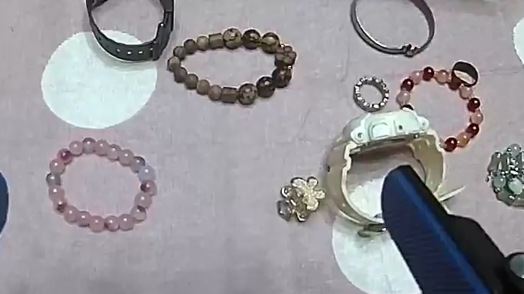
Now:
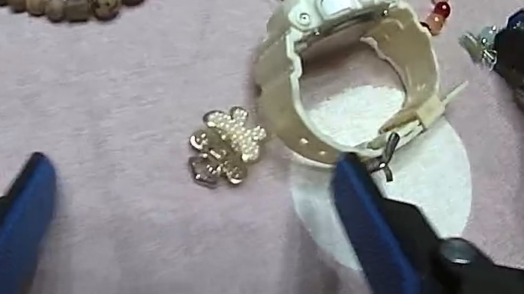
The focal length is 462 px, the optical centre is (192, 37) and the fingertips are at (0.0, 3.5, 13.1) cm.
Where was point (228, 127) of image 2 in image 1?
[303, 188]
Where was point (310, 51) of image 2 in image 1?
[365, 151]
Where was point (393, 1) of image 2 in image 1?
[423, 130]
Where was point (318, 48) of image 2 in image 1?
[370, 149]
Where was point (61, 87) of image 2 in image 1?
[211, 143]
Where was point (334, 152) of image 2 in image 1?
[360, 215]
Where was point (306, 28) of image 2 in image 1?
[360, 142]
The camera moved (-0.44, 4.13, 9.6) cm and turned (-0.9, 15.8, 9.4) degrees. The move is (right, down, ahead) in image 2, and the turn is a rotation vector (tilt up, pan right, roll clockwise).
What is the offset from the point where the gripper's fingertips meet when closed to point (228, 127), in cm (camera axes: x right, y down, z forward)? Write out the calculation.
Same point in image 1: (303, 188)
Lens distortion: too large to triangulate
Depth by eye: about 13.4 cm
Right of the camera = (x - centre x) * depth / focal length = (228 - 192) * 13.4 / 462 = 1.0 cm
Down from the camera = (y - centre y) * depth / focal length = (127 - 37) * 13.4 / 462 = 2.6 cm
Offset = (right, down, depth) - fingertips = (1.0, 2.6, 13.4) - (0.0, 3.5, 13.1) = (1.0, -0.9, 0.3) cm
Would the fingertips close on that exact spot? maybe
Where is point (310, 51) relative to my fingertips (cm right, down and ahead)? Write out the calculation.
Same point in image 1: (365, 151)
Lens distortion: too large to triangulate
Depth by eye: about 14.9 cm
Right of the camera = (x - centre x) * depth / focal length = (310 - 192) * 14.9 / 462 = 3.8 cm
Down from the camera = (y - centre y) * depth / focal length = (51 - 37) * 14.9 / 462 = 0.5 cm
Offset = (right, down, depth) - fingertips = (3.8, 0.5, 14.9) - (0.0, 3.5, 13.1) = (3.8, -3.0, 1.8) cm
Would the fingertips close on that exact spot? no
